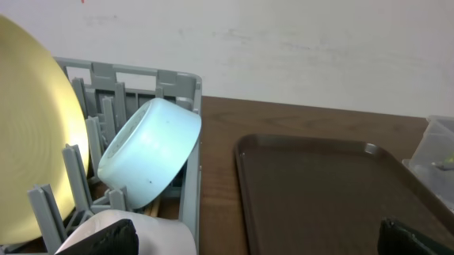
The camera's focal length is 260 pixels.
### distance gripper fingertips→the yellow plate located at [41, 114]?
274 mm.

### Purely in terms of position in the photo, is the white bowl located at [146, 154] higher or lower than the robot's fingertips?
Higher.

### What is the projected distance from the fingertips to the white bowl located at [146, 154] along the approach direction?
124 mm.

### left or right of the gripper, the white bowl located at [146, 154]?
Left.

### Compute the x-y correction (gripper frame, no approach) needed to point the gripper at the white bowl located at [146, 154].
Left: 93 mm / down: 34 mm.

